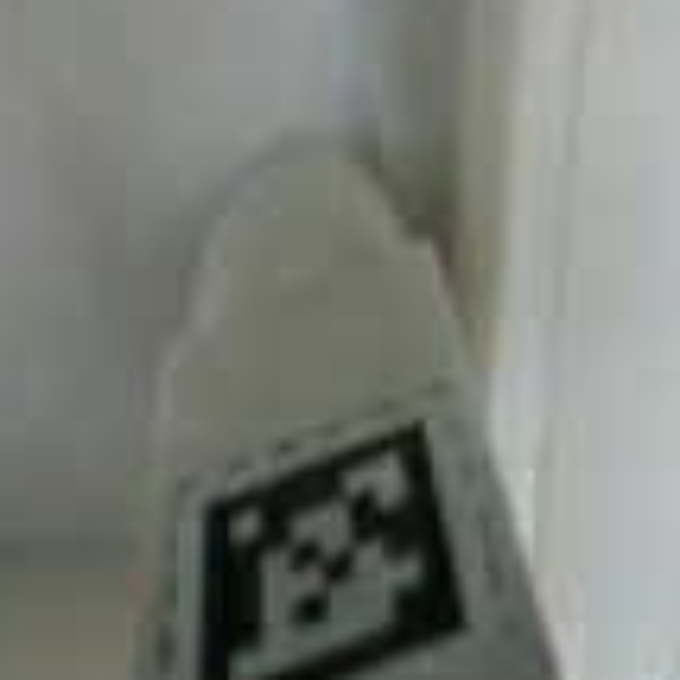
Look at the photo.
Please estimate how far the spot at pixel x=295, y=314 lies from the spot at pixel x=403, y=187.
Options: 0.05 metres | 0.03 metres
0.03 metres
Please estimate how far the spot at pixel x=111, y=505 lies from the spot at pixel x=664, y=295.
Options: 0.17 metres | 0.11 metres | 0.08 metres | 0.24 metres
0.08 metres
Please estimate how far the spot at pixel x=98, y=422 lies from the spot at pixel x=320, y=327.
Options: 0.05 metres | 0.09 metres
0.05 metres
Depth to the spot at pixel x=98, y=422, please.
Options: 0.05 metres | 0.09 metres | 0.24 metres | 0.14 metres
0.14 metres
